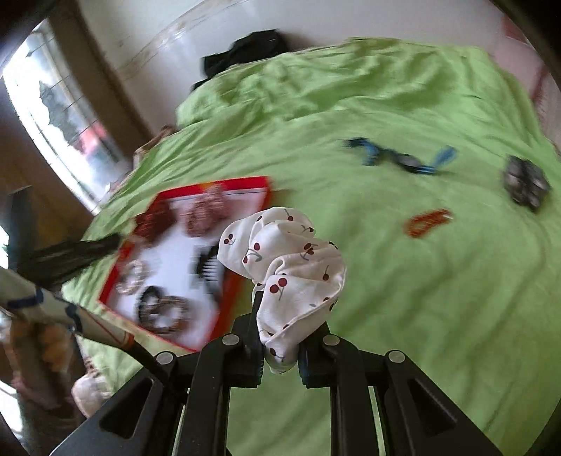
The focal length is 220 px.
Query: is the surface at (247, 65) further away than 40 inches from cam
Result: no
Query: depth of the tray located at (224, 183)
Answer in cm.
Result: about 35.3 centimeters
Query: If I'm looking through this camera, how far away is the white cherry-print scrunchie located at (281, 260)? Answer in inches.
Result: about 3.6 inches
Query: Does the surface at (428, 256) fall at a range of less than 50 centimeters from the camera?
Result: yes
